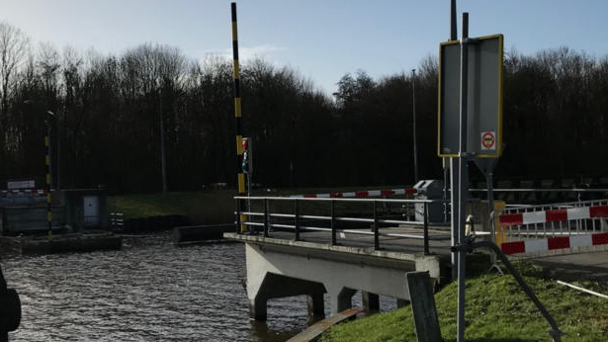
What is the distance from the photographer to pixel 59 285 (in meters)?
24.6

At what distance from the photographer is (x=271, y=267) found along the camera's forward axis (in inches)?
640

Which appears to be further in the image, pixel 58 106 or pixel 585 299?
pixel 58 106

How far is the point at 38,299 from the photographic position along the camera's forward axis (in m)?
21.7

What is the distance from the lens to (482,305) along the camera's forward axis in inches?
363

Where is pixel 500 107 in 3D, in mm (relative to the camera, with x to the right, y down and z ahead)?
(1326, -430, 5254)

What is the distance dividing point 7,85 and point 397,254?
57398 millimetres

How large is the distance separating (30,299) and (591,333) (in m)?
17.8

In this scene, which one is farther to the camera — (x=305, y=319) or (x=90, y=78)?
(x=90, y=78)

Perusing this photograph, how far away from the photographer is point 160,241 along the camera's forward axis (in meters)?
40.5

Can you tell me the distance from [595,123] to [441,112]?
6052 centimetres

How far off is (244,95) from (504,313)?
60464 mm

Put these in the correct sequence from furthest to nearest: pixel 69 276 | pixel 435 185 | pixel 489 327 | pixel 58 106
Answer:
1. pixel 58 106
2. pixel 69 276
3. pixel 435 185
4. pixel 489 327

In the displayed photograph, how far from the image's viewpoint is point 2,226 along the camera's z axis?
42366mm

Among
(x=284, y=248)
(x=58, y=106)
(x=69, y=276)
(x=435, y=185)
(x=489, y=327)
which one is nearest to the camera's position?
(x=489, y=327)

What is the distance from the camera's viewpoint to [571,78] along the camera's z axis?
64753mm

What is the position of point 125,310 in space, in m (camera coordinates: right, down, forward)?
(-4.47, 3.49, 19.26)

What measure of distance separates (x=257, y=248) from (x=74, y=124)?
51537 mm

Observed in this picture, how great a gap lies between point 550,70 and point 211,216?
33933mm

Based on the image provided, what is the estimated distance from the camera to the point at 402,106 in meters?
69.1

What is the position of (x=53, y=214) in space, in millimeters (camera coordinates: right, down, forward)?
(-14637, 2576, 44919)

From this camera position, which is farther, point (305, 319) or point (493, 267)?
point (305, 319)

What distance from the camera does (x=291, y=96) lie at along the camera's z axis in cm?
7016
